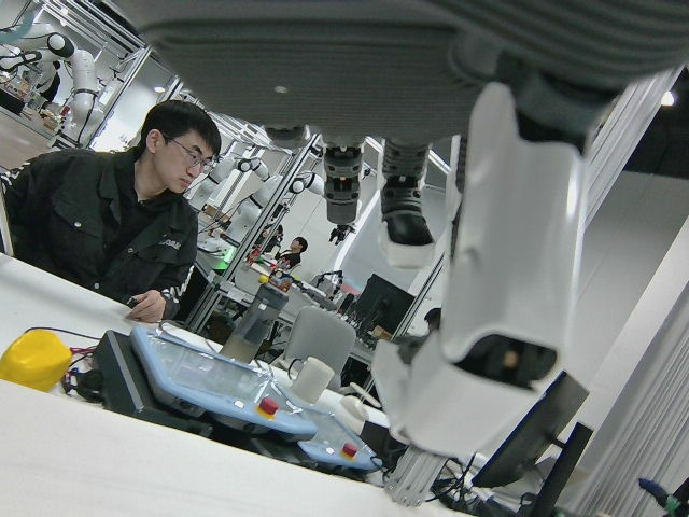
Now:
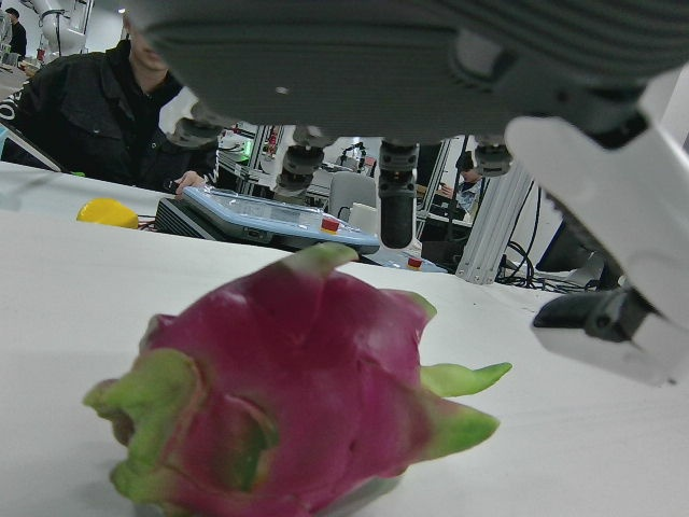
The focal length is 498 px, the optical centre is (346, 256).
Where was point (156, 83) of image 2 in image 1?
[155, 193]
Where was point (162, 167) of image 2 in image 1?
[131, 272]
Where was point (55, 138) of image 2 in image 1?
[34, 220]
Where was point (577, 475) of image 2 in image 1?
out of view
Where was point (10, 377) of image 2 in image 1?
out of view
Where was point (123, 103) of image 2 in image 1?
[114, 205]
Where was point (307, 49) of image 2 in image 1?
on the gripper
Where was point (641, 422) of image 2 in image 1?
out of view
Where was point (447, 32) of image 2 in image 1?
on the gripper
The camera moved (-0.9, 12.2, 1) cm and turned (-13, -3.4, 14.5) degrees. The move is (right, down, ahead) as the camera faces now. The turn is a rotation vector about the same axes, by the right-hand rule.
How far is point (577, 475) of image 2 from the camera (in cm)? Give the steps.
In image 1: out of view, so can't triangulate
Depth by eye ≈ 31.7 cm
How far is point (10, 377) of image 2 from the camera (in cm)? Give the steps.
In image 1: out of view, so can't triangulate
Depth by eye ≈ 24.5 cm
